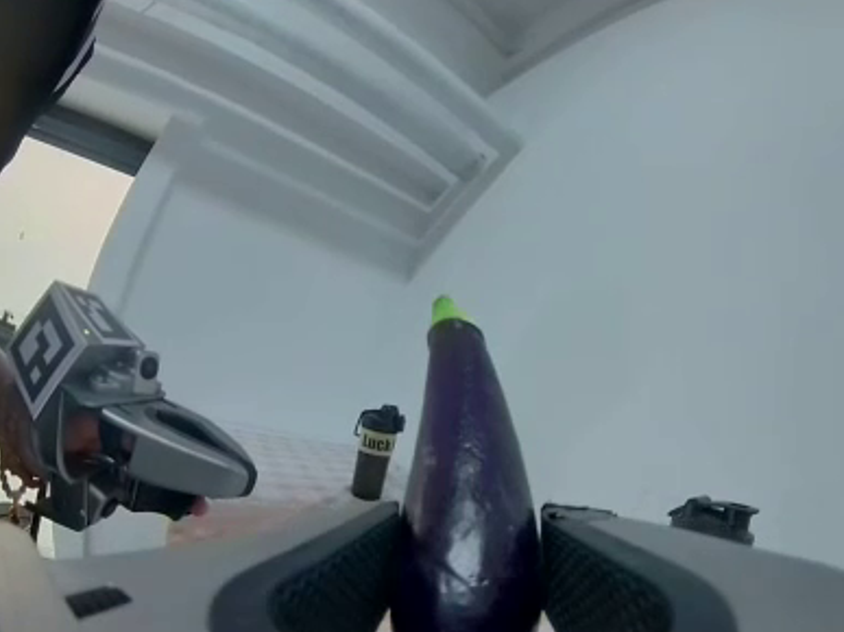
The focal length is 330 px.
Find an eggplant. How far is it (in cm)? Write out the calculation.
Position in the image: (465, 493)
Opposite edges: (406, 496), (531, 496)
Size in the image = 531 − 406 = 125 px
Real size ≈ 4.2 cm
Depth = focal length × real size / size in the image = 330 × 4.2 / 125 = 11.1 cm
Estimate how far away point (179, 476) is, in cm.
15.0
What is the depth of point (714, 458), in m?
0.43
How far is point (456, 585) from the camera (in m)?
0.08
